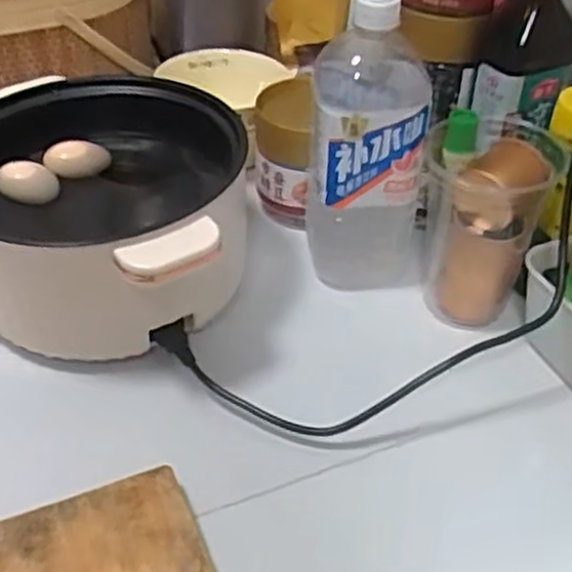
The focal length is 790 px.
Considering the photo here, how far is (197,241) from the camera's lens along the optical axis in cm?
49.2

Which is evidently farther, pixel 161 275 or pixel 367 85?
pixel 367 85

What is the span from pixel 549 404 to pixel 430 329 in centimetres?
10.0

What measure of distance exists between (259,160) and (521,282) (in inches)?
9.16

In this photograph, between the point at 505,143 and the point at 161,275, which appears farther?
the point at 505,143

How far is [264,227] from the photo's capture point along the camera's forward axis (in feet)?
2.29

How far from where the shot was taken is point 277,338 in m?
0.59

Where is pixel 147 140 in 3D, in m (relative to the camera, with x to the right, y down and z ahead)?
(-0.113, -0.118, 0.637)

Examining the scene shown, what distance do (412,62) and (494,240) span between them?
0.492ft

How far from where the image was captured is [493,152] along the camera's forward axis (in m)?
0.56

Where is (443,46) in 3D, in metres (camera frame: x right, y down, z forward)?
(0.115, -0.176, 0.582)

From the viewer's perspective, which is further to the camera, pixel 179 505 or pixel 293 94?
pixel 293 94

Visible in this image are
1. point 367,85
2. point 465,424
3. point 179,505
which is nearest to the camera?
point 179,505

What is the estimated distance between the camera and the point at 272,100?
67.0cm

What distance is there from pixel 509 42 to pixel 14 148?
0.38 m

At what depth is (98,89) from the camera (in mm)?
641

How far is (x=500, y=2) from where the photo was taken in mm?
562

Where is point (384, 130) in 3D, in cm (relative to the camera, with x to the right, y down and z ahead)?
(6.7, -10.6, 53.9)

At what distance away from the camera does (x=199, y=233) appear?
0.50 m

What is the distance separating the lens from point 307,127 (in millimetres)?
634

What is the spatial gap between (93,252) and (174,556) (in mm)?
187

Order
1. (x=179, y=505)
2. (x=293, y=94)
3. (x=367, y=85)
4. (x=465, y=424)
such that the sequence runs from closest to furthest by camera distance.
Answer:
(x=179, y=505), (x=465, y=424), (x=367, y=85), (x=293, y=94)

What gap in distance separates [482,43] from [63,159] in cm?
32.7
